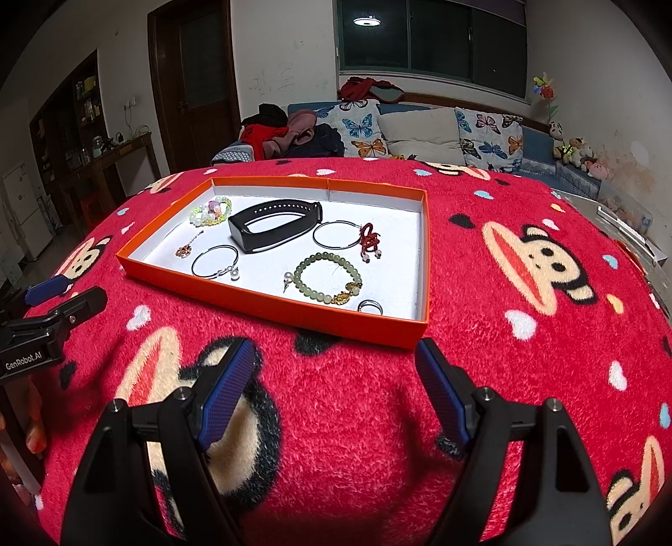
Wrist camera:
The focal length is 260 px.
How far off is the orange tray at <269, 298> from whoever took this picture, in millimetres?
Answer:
Looks like 155 mm.
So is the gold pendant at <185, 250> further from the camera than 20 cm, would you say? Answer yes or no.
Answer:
yes
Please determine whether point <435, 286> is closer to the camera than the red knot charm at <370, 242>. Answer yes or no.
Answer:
yes
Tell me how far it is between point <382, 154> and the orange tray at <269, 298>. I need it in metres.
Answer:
Estimated: 1.586 m.
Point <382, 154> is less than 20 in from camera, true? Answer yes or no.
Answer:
no
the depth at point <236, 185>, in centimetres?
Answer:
Looks like 32.9 cm.
